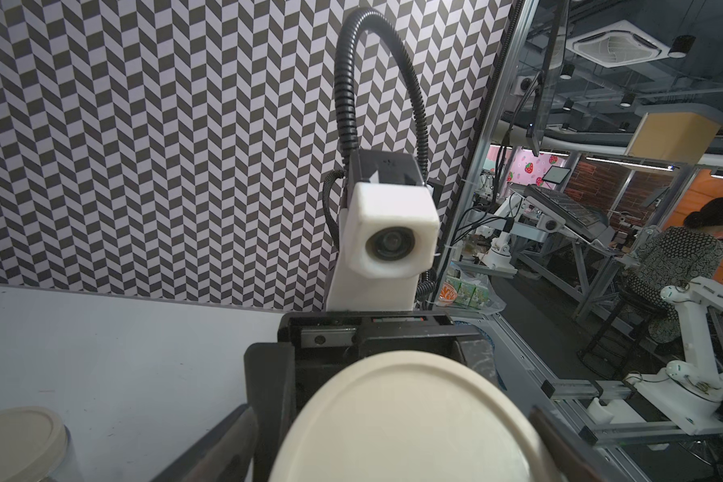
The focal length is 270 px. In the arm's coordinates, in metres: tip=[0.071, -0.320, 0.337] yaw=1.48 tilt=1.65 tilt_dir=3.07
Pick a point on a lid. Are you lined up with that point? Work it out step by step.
Lid: pixel (408, 418)
Spot straight below the gripper: (373, 409)
Offset right in the picture ≈ 0.008 m
Offset up in the picture ≈ -0.010 m
Picture right, in the arm's axes = (cos(yaw), sin(yaw)) = (cos(1.48), sin(1.48)) = (0.091, 0.996)
Picture up, in the arm's axes = (-sin(yaw), cos(yaw)) = (-0.996, 0.091)
Move = offset right × picture right + offset up × picture up = 0.008 × (0.091, 0.996) + (-0.010) × (-0.996, 0.091) = (0.011, 0.007) m
New position = tip + move = (0.071, -0.320) + (0.011, 0.007) = (0.082, -0.313) m
Length of the move = √(0.011² + 0.007²) = 0.013 m
Lined up (within 0.02 m)? 0.013 < 0.02, so yes
